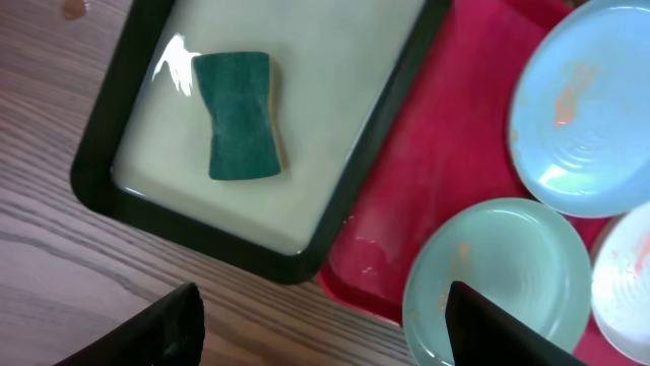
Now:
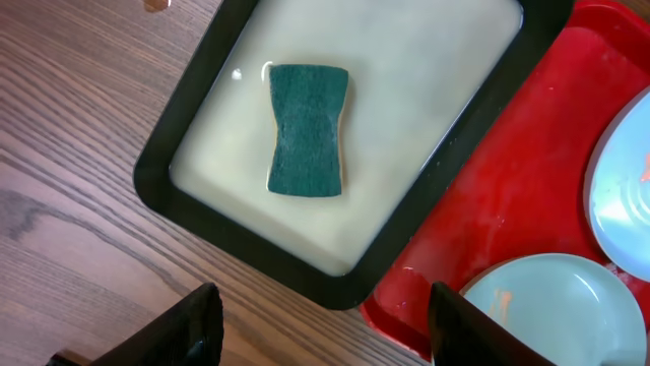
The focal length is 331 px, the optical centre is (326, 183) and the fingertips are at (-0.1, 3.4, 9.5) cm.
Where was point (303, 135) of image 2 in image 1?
[235, 121]
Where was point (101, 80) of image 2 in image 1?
[29, 94]
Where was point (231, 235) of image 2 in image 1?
[181, 228]
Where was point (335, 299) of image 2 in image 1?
[290, 275]
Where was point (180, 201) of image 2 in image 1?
[125, 202]
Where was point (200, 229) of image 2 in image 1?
[151, 226]
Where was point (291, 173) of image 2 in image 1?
[230, 158]
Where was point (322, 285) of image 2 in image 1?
[279, 265]
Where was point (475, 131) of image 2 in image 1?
[397, 96]
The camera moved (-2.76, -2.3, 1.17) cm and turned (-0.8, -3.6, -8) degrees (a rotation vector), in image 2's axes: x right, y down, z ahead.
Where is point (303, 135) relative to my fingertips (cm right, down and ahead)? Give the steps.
Match in image 1: (235, 121)
Lens distortion: small
With the camera's turn undone = (235, 121) rotated by (0.8, 3.6, 8) degrees = (266, 107)
Disparity in x = 266 − 303 = -37 px
Pixels from centre = 266 − 326 = -60 px
Depth = (focal length × move right − pixels from centre × move ahead) ÷ disparity = (331 × (-2.76) − (-60) × 1.17) ÷ (-37) = (-913.56 − (-70.2)) ÷ (-37) = -843.36 ÷ (-37) = 22.8 cm
Right of the camera = (x − centre x) × depth ÷ focal length = (303 − 326) × 22.8 ÷ 331 = -1.6 cm
Down from the camera = (y − centre y) × depth ÷ focal length = (135 − 183) × 22.8 ÷ 331 = -3.3 cm
Offset = (right, down, depth) − fingertips = (-1.6, -3.3, 22.8) − (-0.1, 3.4, 9.5) = (-1.5, -6.7, 13.3) cm
Between the fingers? no
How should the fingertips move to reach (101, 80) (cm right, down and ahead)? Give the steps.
Match in image 1: (29, 94)
Lens distortion: small
With the camera's turn undone = (29, 94) rotated by (0.8, 3.6, 8) degrees = (78, 56)
Disparity in y = 56 − 80 = -24 px
Pixels from centre = 56 − 183 = -127 px
Depth = (focal length × move down − pixels from centre × move ahead) ÷ disparity = (331 × (-2.3) − (-127) × 1.17) ÷ (-24) = (-761.3 − (-148.59)) ÷ (-24) = -612.71 ÷ (-24) = 25.5 cm
Right of the camera ≈ -17.6 cm
Down from the camera ≈ -8.0 cm
Offset = (right, down, depth) − fingertips = (-17.6, -8.0, 25.5) − (-0.1, 3.4, 9.5) = (-17.5, -11.4, 16.0) cm
Between the fingers? no
